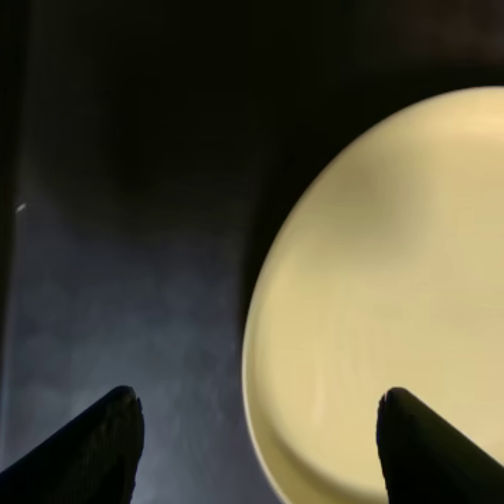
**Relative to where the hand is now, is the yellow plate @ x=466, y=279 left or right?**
For the yellow plate @ x=466, y=279, it's right.

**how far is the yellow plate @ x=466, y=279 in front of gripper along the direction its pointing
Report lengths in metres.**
It's 0.091 metres.

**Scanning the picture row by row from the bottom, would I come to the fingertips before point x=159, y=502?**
No.

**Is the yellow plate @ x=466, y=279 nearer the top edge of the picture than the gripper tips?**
Yes.

